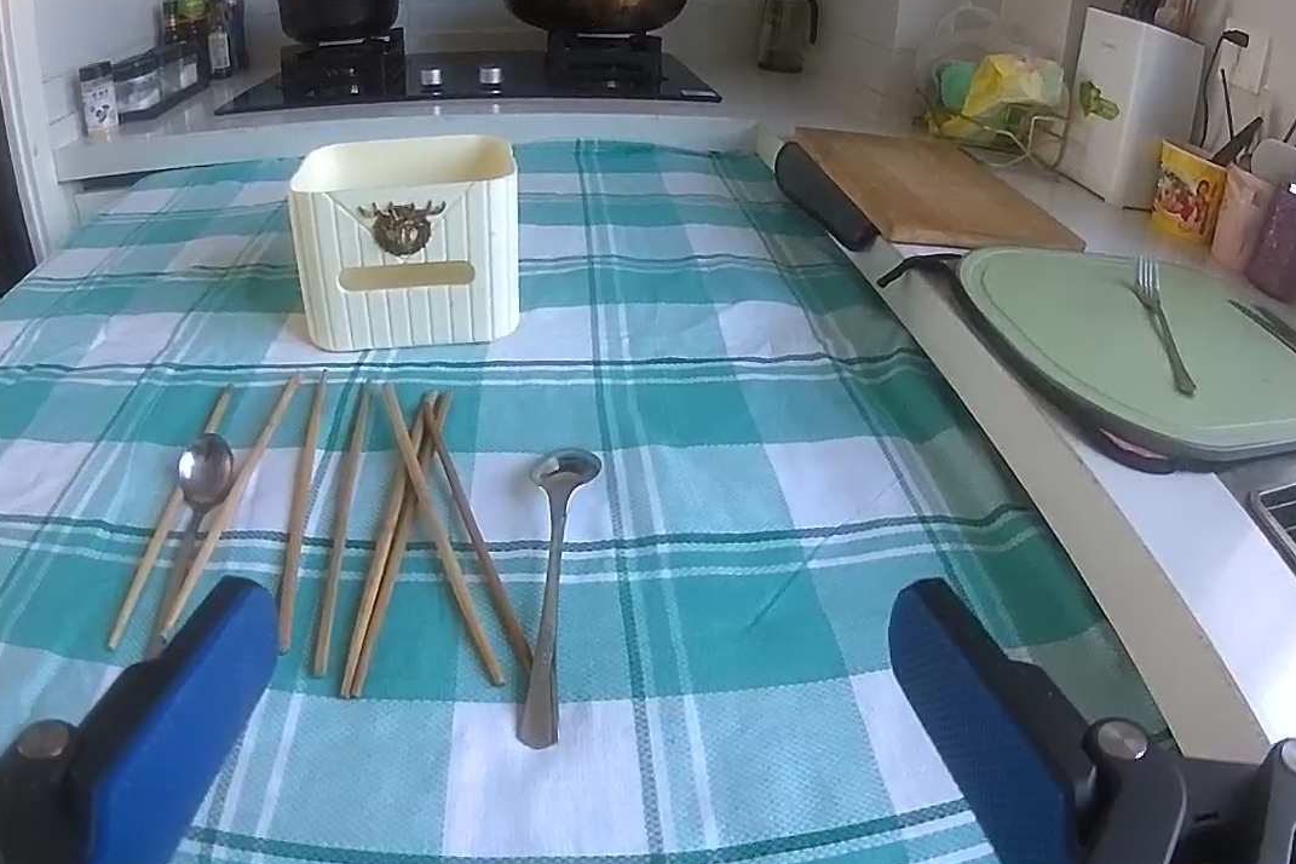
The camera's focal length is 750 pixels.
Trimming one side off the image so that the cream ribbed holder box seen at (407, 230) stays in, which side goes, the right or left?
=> right
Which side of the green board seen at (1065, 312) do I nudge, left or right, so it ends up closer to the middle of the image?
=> right
